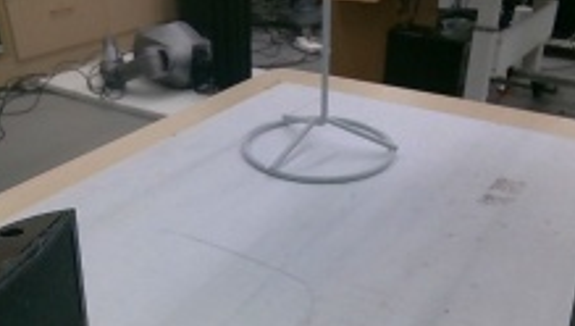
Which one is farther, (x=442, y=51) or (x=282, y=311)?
(x=442, y=51)

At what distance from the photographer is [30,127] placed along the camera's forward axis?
224.8cm

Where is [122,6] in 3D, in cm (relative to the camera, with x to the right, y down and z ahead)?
(-87.7, -81.9, 305.8)

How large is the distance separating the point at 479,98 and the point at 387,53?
378mm

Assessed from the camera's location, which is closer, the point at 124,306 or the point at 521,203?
the point at 124,306

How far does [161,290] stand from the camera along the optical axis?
1.106ft

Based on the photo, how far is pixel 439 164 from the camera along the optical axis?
493 mm

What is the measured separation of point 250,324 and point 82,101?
7.854 ft

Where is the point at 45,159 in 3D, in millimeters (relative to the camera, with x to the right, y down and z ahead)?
(-854, -12, 1991)

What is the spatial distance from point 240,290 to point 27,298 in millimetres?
272

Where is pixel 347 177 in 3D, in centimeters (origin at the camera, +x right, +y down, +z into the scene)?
(4.8, 1.2, 46.3)

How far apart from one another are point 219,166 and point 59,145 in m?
1.794

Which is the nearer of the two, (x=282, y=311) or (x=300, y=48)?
(x=282, y=311)

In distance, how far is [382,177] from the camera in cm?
47.2

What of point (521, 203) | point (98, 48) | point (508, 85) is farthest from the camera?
point (98, 48)

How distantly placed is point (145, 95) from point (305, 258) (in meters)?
2.229

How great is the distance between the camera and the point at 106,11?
9.801 feet

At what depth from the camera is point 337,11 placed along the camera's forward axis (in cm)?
222.8

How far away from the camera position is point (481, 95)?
2.086 metres

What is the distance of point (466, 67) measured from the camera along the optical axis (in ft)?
6.937

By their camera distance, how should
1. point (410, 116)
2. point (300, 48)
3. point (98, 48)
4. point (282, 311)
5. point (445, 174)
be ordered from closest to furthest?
point (282, 311)
point (445, 174)
point (410, 116)
point (98, 48)
point (300, 48)

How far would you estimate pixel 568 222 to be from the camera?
0.410 meters

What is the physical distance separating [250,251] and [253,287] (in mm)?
39
